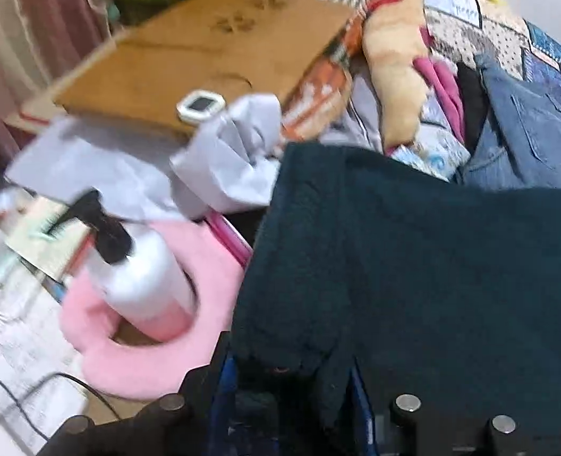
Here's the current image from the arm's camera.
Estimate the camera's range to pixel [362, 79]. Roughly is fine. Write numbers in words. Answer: Forty-five centimetres
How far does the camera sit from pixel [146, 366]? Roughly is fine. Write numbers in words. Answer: Twenty-six centimetres
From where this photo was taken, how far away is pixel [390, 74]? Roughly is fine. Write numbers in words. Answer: Thirty-eight centimetres
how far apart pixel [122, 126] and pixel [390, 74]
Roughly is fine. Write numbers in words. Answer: Thirty-five centimetres
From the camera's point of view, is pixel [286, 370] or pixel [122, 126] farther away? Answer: Pixel [122, 126]
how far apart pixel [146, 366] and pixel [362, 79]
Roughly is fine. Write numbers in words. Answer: Forty-seven centimetres
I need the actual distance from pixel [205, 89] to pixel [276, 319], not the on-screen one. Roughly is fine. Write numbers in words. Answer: Thirty-three centimetres
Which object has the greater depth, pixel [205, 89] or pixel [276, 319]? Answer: Pixel [205, 89]
